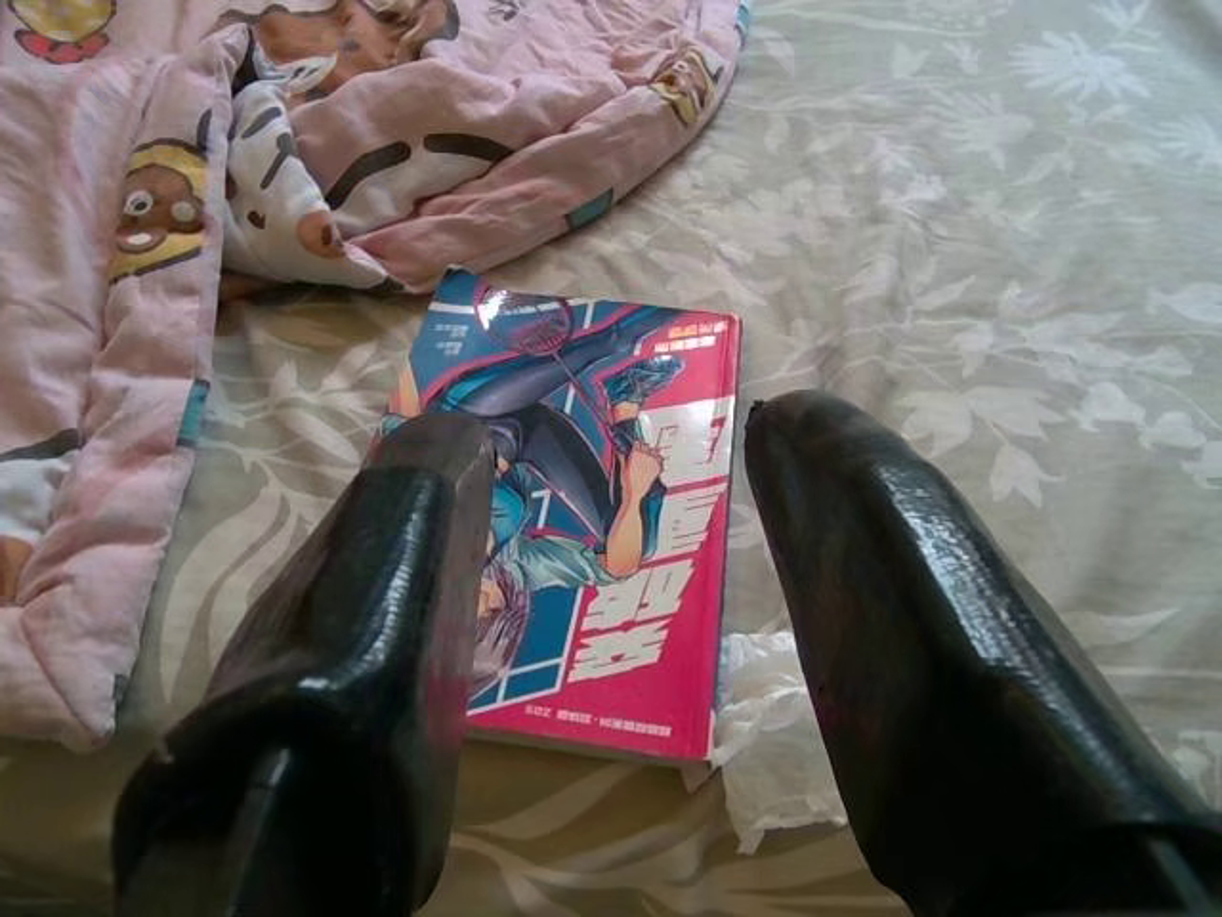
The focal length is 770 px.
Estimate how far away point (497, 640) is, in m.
0.262
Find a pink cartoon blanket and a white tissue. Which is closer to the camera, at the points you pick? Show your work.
Pink cartoon blanket: at (367, 144), depth ≈ 38.1 cm
White tissue: at (770, 753), depth ≈ 24.3 cm
Compare the depths: 24.3 < 38.1
Closer: white tissue
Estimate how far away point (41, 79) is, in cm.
37.5
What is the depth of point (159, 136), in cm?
35.9
